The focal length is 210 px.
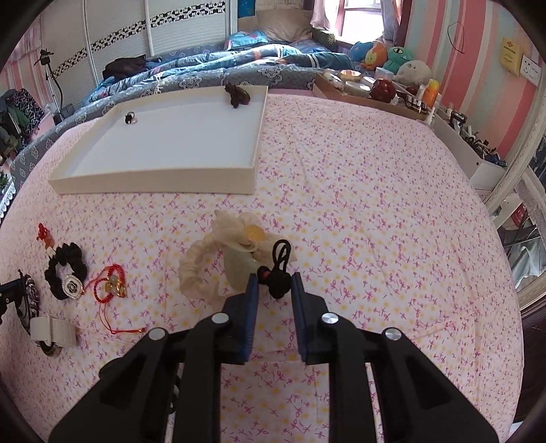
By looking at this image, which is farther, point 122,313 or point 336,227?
point 336,227

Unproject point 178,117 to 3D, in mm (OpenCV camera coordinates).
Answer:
(-164, -184, 302)

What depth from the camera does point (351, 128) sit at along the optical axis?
11.77 inches

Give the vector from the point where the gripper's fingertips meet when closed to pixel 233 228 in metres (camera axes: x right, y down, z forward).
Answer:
(-0.030, -0.033, 0.020)

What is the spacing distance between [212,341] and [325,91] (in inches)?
25.42

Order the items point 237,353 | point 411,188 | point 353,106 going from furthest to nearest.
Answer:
1. point 353,106
2. point 411,188
3. point 237,353

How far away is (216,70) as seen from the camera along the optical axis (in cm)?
61.4

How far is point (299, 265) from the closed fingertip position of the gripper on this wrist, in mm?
40

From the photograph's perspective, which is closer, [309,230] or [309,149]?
[309,230]

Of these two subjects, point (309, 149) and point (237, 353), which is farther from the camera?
point (309, 149)

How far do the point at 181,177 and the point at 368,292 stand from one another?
195mm

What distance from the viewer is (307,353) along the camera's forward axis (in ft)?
0.201

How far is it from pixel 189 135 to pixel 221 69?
589 millimetres

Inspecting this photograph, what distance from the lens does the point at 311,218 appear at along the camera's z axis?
0.191 m

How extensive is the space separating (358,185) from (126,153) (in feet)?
1.060

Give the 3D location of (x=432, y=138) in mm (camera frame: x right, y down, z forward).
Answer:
(335, -180, 323)

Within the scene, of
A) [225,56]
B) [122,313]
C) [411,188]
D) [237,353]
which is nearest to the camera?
[237,353]

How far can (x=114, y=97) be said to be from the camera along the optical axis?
1.774 ft

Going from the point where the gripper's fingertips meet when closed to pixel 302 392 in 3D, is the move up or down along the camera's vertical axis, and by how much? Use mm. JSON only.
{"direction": "down", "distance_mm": 77}

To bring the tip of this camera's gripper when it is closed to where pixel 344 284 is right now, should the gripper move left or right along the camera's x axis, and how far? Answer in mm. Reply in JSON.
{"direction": "right", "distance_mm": 55}

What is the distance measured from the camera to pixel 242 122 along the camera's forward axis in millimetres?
286

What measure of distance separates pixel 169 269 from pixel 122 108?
15.83 inches

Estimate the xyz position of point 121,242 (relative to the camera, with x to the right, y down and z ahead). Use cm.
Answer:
(-14.7, 1.8, 16.5)

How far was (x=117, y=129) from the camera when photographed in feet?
0.962

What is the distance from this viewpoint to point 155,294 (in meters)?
0.141

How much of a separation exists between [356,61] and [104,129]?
4.552ft

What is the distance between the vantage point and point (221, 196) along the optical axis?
0.662 ft
